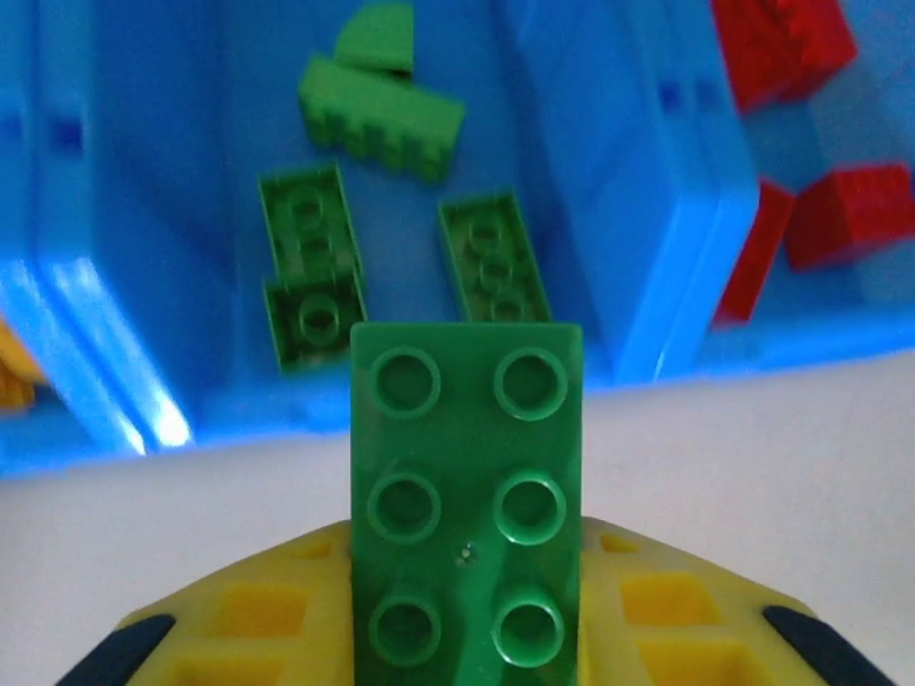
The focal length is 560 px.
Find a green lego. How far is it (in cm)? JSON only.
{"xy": [465, 450], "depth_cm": 7.2}
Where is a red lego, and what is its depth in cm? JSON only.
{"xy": [852, 213], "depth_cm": 22.3}
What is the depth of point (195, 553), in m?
0.208
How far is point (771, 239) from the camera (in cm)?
23.3
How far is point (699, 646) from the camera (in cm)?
5.8
